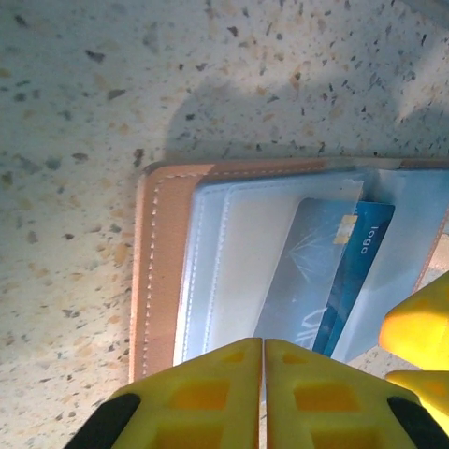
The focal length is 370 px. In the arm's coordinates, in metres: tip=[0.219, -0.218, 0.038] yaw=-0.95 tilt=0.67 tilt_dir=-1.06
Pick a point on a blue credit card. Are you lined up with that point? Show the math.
Blue credit card: pixel (375, 215)
Where the gripper would land if lowered straight down: (220, 312)
Gap right in the picture ≈ 0.066 m
Gap up in the picture ≈ 0.012 m
Picture right, in the arm's axes = (cos(yaw), sin(yaw)) = (cos(-0.95), sin(-0.95)) = (0.582, -0.813)
Picture up, in the arm's axes = (-sin(yaw), cos(yaw)) = (0.813, 0.582)
Move = gap right × picture right + gap up × picture up = 0.066 × (0.582, -0.813) + 0.012 × (0.813, 0.582) = (0.048, -0.047) m
Target = tip + move = (0.219, -0.218) + (0.048, -0.047) = (0.267, -0.265) m
Distance to move = √(0.048² + (-0.047)²) = 0.067 m
Lined up (within 0.02 m)? 0.067 ≥ 0.02, so no
